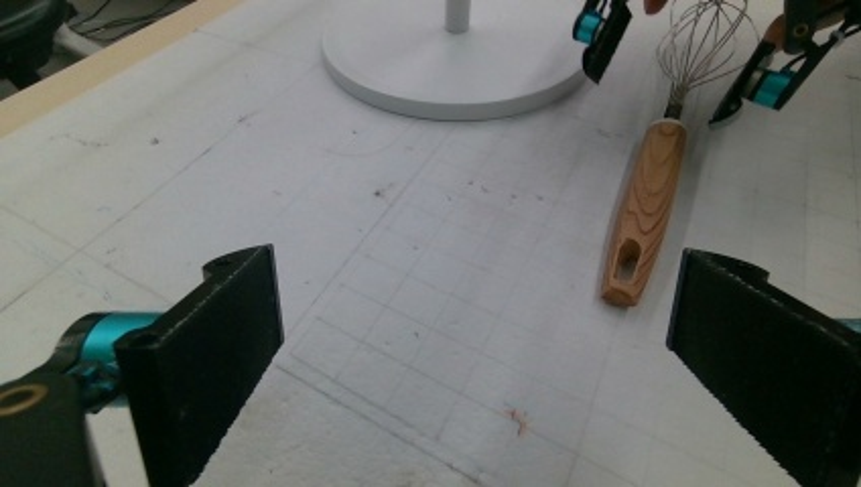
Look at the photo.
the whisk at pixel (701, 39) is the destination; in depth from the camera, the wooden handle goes farther
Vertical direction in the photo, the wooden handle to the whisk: up.
